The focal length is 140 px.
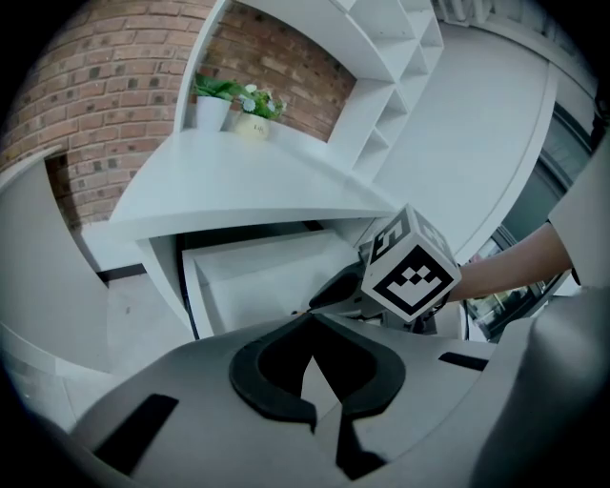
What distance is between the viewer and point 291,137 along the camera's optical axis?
23.47 inches

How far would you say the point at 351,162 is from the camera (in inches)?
25.89

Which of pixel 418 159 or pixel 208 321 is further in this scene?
pixel 418 159

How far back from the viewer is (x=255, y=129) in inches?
16.04

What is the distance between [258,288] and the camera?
0.865 feet

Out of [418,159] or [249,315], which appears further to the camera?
[418,159]

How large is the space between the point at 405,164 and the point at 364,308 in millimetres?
1194

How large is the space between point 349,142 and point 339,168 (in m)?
0.17

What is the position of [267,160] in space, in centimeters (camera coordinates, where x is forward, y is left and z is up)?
(22.5, 7.2, 14.4)

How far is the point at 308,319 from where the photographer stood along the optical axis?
97 millimetres

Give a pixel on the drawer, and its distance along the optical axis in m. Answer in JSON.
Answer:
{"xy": [256, 277], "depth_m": 0.278}

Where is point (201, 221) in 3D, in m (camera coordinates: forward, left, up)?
(0.078, 0.067, 0.014)

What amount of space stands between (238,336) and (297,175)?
220mm

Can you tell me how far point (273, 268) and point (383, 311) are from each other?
242 mm

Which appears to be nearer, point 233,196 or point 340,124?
point 233,196

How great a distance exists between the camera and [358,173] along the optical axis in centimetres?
89.3

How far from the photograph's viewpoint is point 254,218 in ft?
0.34

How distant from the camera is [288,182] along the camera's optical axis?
0.568ft
